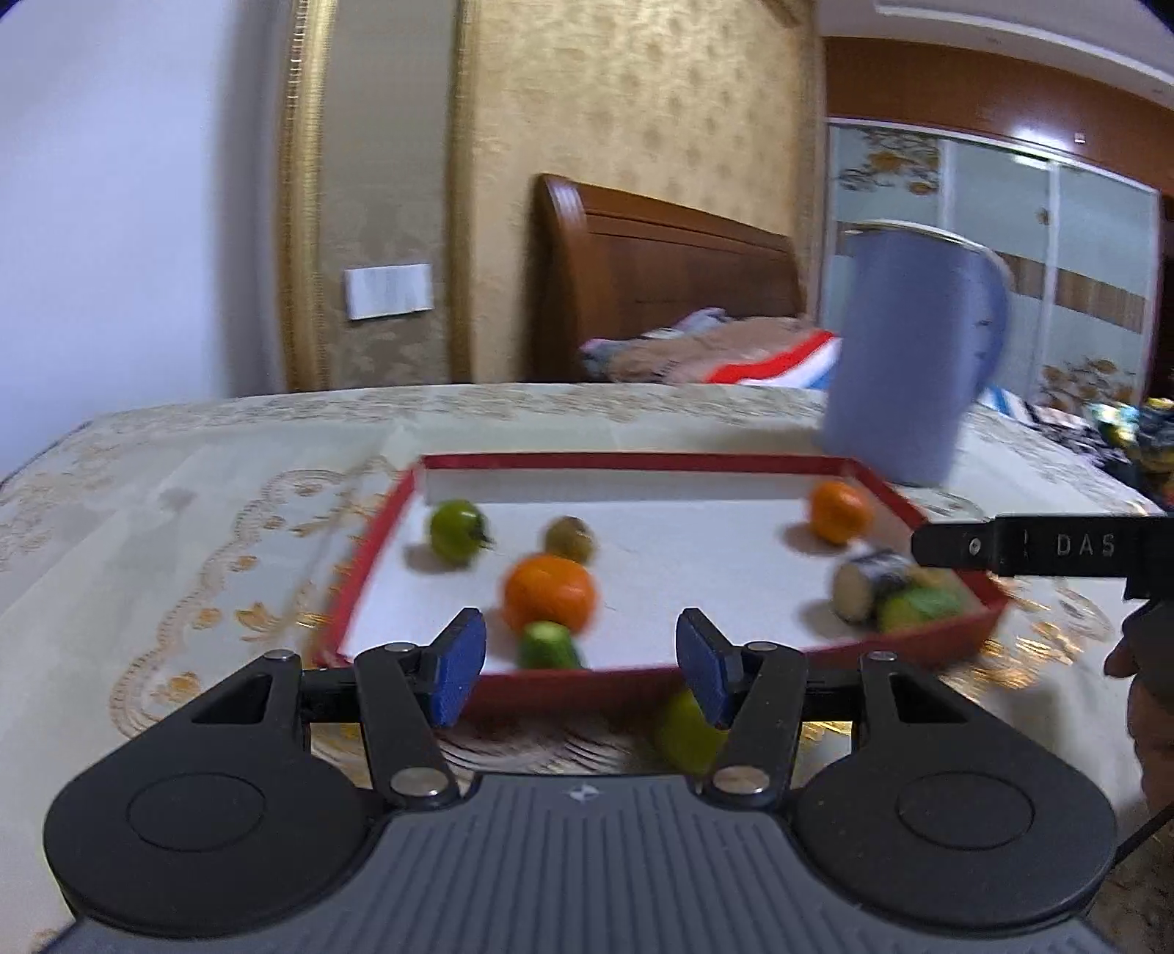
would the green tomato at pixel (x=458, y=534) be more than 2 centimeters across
Yes

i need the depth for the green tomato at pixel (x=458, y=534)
About 28.2 centimeters

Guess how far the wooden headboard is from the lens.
About 133.4 centimeters

